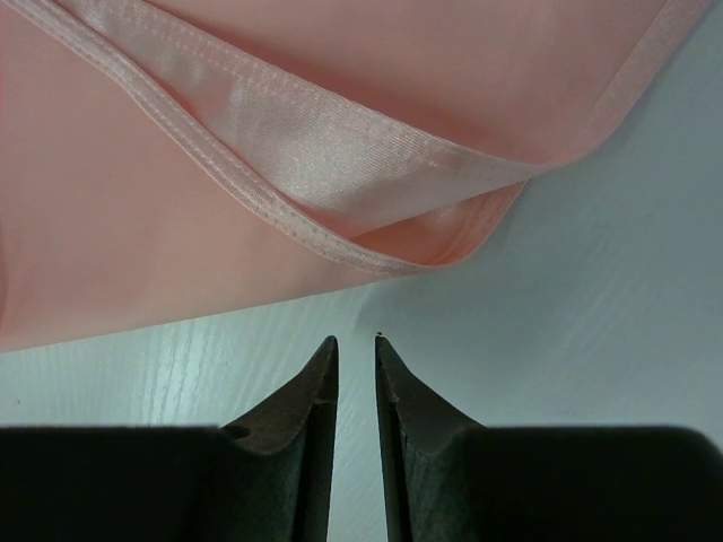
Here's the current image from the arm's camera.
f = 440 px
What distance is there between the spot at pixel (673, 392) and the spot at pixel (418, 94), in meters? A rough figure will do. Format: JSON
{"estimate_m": 0.14}

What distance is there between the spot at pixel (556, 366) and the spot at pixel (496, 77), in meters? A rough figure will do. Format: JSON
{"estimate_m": 0.10}

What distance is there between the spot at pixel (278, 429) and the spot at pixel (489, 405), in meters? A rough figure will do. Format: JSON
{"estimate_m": 0.12}

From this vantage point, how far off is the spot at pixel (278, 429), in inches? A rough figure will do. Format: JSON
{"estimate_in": 3}

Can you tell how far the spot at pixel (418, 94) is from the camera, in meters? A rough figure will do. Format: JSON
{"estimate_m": 0.12}

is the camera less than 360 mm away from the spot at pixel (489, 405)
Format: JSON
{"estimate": true}

